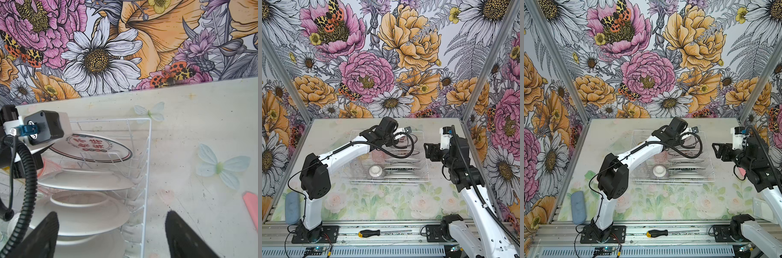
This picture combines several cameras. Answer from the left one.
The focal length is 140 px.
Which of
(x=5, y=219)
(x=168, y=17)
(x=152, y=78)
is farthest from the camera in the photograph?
(x=152, y=78)

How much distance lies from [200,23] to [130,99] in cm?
27.9

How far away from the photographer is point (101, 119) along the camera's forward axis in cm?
52.9

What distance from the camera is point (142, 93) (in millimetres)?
568

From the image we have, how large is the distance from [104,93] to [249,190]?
54.8 centimetres

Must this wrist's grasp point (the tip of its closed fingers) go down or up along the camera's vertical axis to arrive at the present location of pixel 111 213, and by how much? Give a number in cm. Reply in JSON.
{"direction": "down", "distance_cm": 7.6}

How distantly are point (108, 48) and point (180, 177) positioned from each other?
0.432 meters

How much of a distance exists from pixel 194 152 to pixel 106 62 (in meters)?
0.404

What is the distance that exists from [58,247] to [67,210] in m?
0.045

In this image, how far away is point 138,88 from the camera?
1.999 ft

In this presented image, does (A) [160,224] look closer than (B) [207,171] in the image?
Yes

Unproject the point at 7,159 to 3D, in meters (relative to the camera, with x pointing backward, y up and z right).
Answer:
(-0.179, -0.039, -0.169)

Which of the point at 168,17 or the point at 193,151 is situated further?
the point at 168,17

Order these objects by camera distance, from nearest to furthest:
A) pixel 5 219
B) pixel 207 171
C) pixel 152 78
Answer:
pixel 5 219
pixel 207 171
pixel 152 78

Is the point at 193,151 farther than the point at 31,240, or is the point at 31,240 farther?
the point at 193,151

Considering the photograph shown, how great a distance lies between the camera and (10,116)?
0.184 meters

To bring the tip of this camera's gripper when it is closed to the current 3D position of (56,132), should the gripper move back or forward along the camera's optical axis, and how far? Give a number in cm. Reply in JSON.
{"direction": "forward", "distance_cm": 6.1}

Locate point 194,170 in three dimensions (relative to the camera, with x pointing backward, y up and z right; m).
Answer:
(-0.366, -0.094, 0.154)

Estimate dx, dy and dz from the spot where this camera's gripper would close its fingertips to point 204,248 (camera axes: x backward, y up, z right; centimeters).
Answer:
(2.8, 0.8, 4.4)

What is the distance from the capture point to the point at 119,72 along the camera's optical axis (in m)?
0.560

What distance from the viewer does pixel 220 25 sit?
43.2 centimetres

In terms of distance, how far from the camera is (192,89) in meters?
0.526

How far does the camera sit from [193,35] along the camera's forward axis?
451mm

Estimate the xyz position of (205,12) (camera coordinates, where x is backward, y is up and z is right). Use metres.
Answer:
(-0.411, 0.277, 0.191)

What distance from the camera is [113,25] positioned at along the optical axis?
442mm

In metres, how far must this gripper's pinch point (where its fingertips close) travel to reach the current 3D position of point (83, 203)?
0.169

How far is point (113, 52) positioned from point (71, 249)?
511 mm
